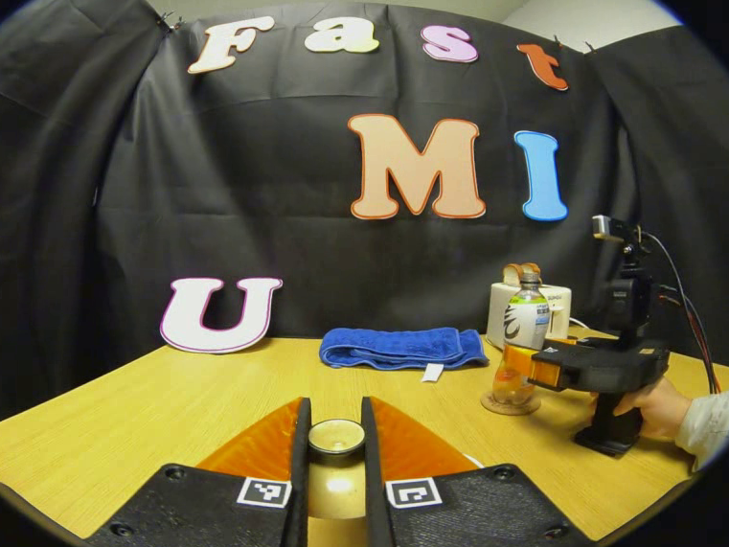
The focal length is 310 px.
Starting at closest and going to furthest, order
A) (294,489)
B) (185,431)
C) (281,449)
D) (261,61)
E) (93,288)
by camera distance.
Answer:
(294,489) → (281,449) → (185,431) → (93,288) → (261,61)

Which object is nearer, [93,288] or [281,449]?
[281,449]

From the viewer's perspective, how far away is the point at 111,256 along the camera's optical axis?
65.7cm

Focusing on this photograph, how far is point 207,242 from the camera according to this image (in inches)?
32.52

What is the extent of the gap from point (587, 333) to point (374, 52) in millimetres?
1218

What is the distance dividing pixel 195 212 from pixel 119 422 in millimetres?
743

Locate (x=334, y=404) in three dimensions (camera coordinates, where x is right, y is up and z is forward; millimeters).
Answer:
(-41, -222, 418)

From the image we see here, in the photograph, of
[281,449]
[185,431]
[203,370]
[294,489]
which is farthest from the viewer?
[203,370]

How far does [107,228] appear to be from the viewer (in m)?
0.645

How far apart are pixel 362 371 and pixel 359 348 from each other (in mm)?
61

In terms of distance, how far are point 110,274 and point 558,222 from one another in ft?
4.533

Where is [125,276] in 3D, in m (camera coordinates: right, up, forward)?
(-0.682, -0.015, 0.688)

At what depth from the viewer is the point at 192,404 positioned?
0.352m

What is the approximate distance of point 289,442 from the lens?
0.105m

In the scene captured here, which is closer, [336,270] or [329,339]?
[329,339]

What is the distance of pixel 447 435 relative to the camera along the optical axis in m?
0.327

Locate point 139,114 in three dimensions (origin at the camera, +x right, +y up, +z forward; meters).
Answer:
(-0.746, 0.609, 0.689)

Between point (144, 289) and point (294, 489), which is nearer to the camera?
point (294, 489)

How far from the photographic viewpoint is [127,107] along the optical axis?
0.656 meters

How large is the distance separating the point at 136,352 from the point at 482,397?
916 mm

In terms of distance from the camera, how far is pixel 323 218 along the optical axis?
0.831 meters

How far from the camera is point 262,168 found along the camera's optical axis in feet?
2.655

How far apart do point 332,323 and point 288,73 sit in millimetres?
911
